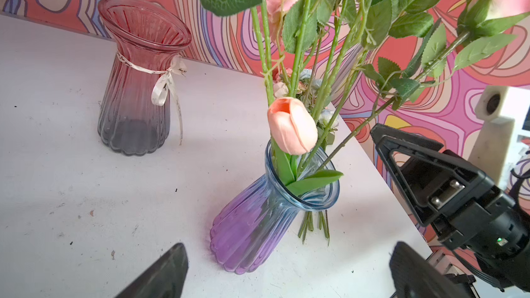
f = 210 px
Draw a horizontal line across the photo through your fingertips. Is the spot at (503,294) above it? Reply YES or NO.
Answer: NO
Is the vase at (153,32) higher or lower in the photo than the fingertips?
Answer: Higher
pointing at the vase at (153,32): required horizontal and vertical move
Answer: Left 192 mm; up 74 mm
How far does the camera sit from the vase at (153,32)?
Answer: 306 mm
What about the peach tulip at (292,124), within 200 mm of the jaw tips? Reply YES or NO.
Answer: YES
